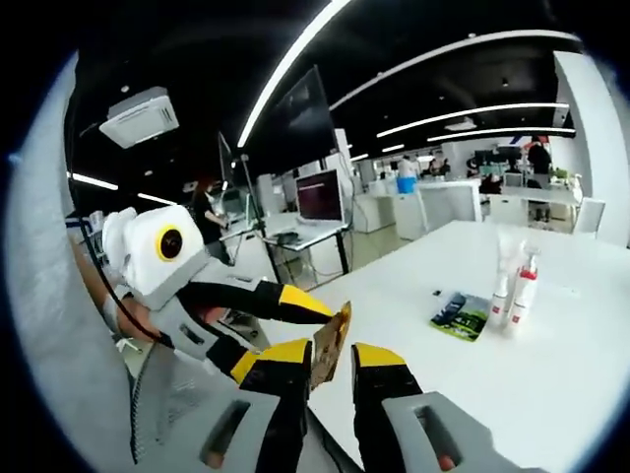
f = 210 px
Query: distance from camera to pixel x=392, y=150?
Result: Maybe 516.2 cm.
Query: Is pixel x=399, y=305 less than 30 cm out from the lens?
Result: no
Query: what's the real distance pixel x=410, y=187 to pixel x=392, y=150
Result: ~301.5 cm
